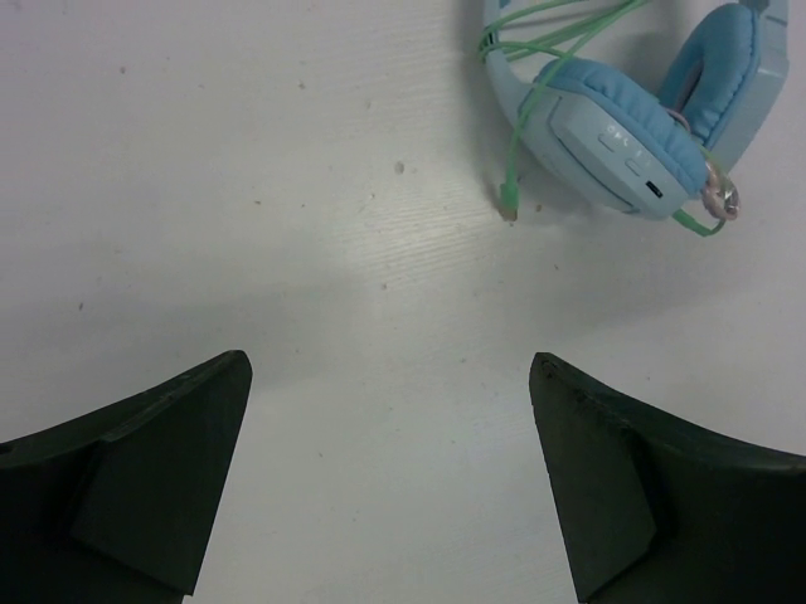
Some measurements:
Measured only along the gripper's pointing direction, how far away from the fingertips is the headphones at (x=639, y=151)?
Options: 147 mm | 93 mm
147 mm
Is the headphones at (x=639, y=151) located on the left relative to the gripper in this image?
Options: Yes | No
No
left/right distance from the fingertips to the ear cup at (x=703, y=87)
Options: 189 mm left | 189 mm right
189 mm right
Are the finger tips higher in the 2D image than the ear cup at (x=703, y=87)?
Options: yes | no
no
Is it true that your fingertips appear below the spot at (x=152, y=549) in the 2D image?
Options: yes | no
no
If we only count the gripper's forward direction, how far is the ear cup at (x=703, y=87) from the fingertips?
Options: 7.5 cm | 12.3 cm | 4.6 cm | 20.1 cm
20.1 cm
